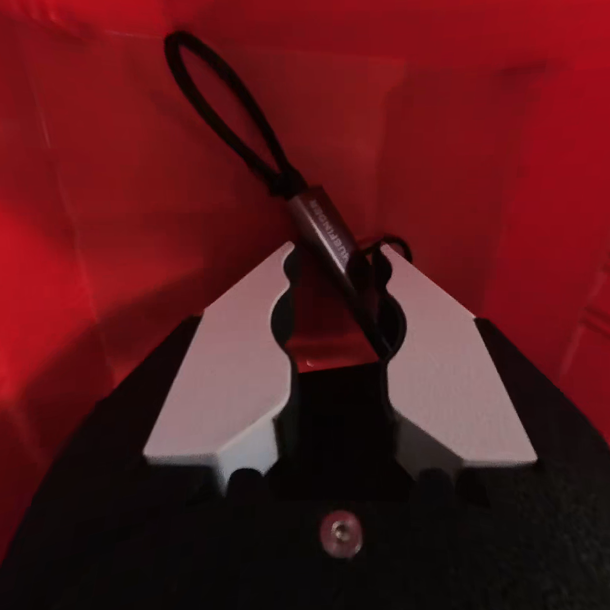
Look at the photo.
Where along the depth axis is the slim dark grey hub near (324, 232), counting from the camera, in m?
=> 0.130 metres
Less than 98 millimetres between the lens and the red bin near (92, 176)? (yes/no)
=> no
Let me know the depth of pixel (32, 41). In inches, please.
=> 4.3 inches
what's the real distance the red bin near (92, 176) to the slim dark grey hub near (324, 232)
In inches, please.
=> 3.3 inches
